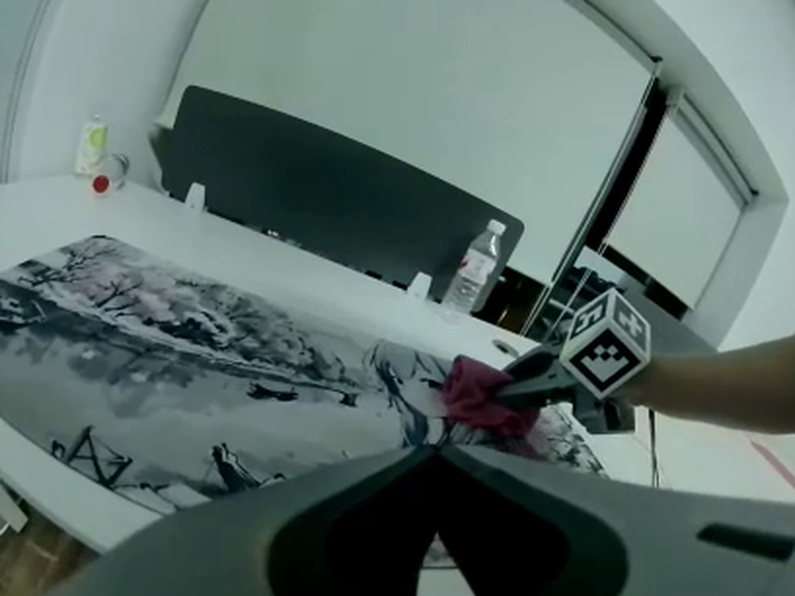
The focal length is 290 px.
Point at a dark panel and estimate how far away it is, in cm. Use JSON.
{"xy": [322, 191], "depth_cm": 55.5}
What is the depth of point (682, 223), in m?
0.97
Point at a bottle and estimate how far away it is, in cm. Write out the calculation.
Position in the image: (480, 265)
Edges: (454, 313), (501, 225)
Apparent span = sqrt((501 - 454)**2 + (313 - 225)**2) = 100 px
Actual span ~ 20.3 cm
Depth = focal length * actual span / apparent span = 290 * 20.3 / 100 = 58.9 cm
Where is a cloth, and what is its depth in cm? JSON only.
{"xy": [476, 394], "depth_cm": 36.0}
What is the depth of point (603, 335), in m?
0.26
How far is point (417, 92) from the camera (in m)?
0.66
